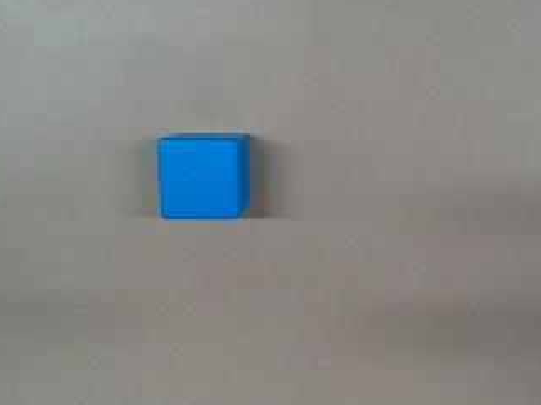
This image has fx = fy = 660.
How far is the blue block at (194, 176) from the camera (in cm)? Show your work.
Physical size ~ 5.4 cm
Opposite edges: (159, 176), (249, 176)
Size in pixels = 249 - 159 = 90 px
Depth = focal length * physical size / size in pixels = 660 * 5.4 / 90 = 39.6 cm
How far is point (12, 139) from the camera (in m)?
0.439
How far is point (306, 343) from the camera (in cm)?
47.3
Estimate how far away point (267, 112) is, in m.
0.434
